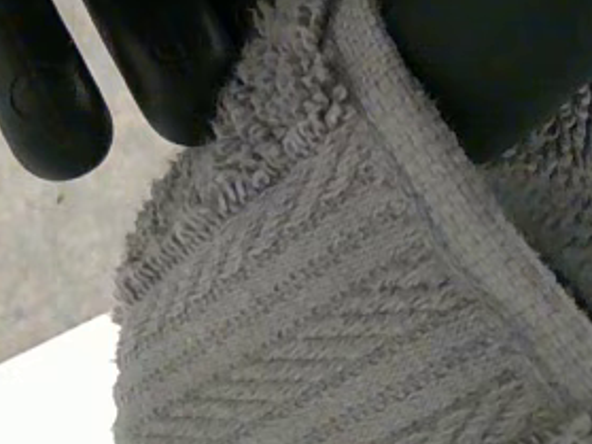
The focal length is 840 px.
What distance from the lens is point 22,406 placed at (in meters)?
0.593

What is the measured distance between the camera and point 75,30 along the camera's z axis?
2.127 feet

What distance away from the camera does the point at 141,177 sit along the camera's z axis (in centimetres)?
67.9

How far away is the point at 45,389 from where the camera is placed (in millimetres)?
603
